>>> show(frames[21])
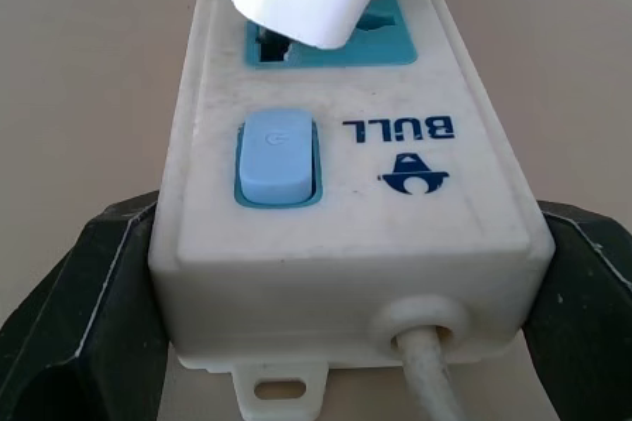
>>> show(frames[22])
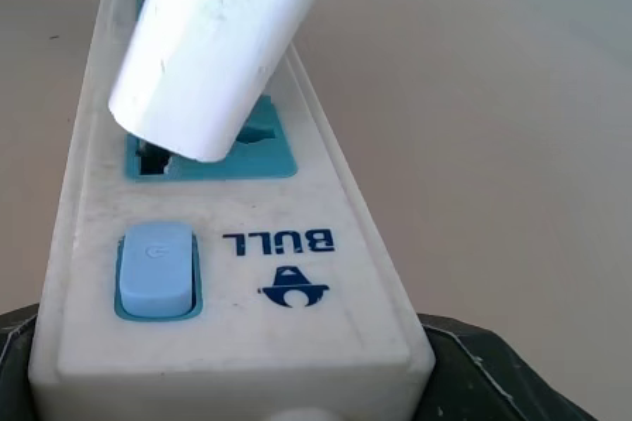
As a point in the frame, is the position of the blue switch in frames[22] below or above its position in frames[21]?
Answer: below
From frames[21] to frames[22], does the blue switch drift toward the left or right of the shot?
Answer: left
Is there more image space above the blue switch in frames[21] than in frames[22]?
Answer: no
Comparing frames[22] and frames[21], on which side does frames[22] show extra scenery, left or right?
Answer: right
